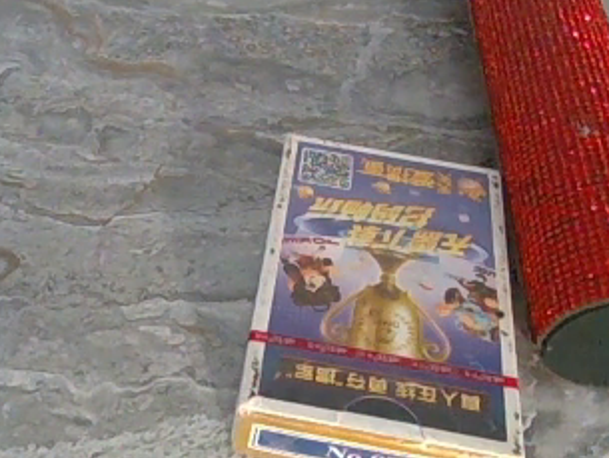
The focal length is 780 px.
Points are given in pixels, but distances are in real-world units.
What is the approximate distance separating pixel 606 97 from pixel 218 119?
0.111m

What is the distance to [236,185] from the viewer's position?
0.749ft

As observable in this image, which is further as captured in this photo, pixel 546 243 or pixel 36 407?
pixel 546 243

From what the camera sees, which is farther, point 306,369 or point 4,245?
point 4,245

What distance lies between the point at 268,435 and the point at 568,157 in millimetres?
104

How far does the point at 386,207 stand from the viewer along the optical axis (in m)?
0.205

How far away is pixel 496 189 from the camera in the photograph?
8.52 inches

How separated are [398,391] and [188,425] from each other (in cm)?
4.8

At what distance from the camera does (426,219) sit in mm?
204

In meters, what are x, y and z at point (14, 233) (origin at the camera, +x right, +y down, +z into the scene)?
(-0.078, 0.001, 0.204)

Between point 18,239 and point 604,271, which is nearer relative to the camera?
point 604,271

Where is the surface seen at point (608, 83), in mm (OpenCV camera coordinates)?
(81, -39, 220)

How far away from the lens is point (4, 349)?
0.180 m

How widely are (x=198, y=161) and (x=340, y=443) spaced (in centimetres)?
10.4

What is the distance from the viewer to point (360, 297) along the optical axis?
0.601ft

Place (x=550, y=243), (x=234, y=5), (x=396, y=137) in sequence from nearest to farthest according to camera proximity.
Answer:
(x=550, y=243), (x=396, y=137), (x=234, y=5)

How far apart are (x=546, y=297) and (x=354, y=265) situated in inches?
1.75

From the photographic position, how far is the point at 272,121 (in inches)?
9.84

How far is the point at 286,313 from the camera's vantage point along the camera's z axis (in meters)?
0.177

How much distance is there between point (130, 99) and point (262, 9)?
7.1 centimetres

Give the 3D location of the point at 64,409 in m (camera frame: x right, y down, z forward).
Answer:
(-0.055, 0.041, 0.172)

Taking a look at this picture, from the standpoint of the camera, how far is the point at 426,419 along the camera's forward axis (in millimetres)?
164

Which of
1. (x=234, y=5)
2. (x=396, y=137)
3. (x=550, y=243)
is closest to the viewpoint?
(x=550, y=243)
